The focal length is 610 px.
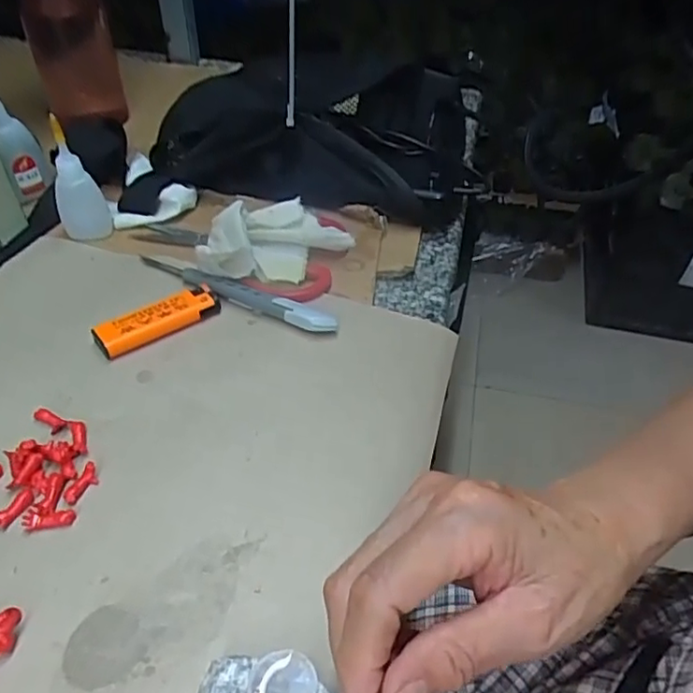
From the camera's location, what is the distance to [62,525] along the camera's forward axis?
0.31 metres

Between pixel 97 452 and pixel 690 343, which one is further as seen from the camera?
pixel 690 343

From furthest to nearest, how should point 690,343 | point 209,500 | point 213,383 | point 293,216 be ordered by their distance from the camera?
point 690,343
point 293,216
point 213,383
point 209,500

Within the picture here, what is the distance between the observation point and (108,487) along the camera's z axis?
12.80 inches

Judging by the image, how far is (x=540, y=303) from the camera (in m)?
1.79

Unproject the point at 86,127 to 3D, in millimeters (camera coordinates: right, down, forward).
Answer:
(-238, -201, 572)

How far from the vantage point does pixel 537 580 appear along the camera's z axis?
0.657 feet

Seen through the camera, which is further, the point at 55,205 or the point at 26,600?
the point at 55,205

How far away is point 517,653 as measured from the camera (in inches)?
7.55

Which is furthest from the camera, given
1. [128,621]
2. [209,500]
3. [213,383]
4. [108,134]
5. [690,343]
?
[690,343]

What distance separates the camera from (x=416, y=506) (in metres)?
0.21

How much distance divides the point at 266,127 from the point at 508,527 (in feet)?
1.38

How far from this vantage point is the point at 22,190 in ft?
1.69

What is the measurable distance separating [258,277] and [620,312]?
1.37m

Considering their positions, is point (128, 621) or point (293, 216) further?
point (293, 216)

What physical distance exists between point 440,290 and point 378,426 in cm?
14.7

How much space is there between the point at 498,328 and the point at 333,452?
134.1 centimetres

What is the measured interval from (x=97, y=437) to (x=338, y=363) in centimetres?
14.9

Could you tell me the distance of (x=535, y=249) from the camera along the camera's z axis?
1.66 meters

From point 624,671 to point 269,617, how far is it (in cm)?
18.1

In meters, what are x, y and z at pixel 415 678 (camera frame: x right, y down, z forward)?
(0.021, 0.102, 0.182)

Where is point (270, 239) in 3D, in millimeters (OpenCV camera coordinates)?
(-56, -79, 456)

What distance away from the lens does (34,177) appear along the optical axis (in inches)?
20.34
